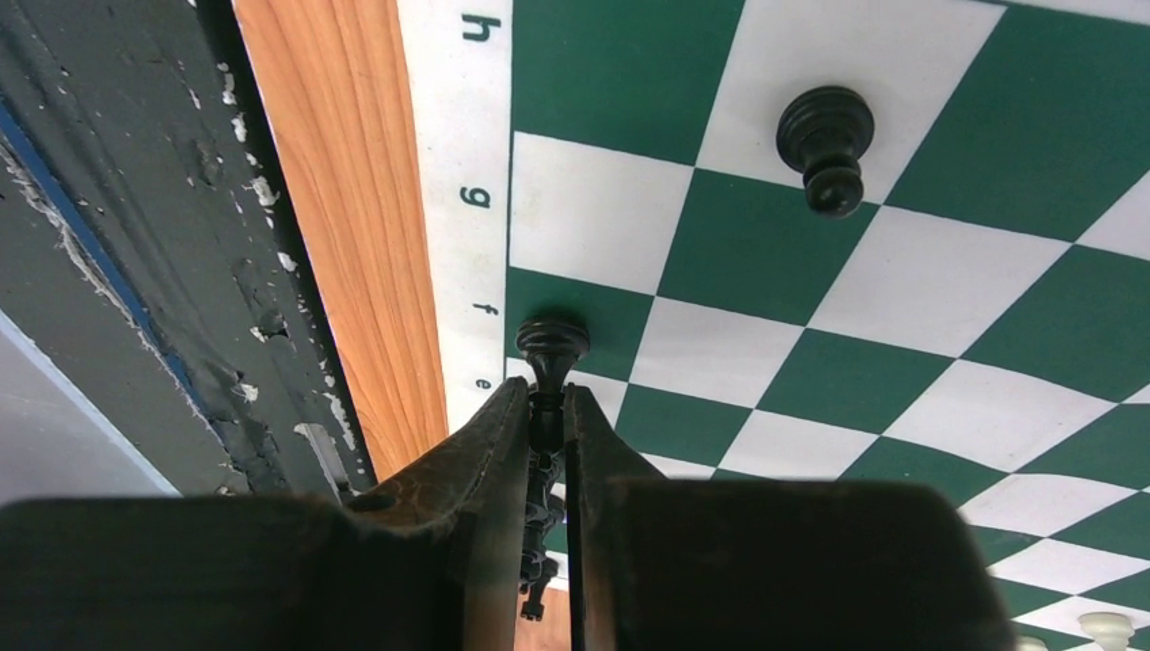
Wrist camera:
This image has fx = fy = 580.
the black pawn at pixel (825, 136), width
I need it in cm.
1.4 centimetres
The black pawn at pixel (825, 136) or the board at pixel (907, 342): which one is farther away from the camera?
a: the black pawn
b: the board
b: the board
